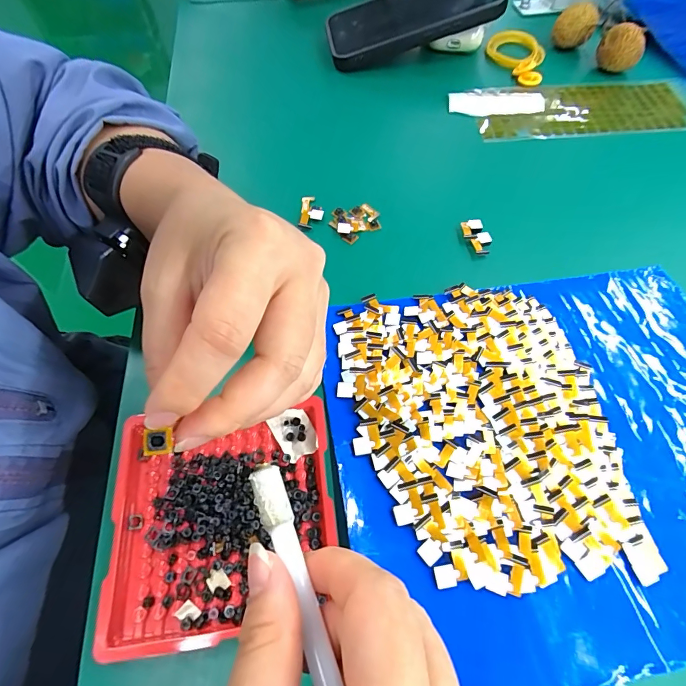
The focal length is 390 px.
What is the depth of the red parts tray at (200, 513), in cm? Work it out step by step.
Edges: (141, 415), (141, 658)
Real size: about 11.3 cm
Size in pixels = 658 - 415 = 243 px
Distance from the camera = focal length * real size / size in pixels = 390 * 11.3 / 243 = 18.1 cm
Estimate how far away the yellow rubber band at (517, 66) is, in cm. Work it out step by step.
Edges: (485, 54), (545, 54)
Real size: about 5.7 cm
Size in pixels = 545 - 485 = 60 px
Distance from the camera = focal length * real size / size in pixels = 390 * 5.7 / 60 = 37.0 cm
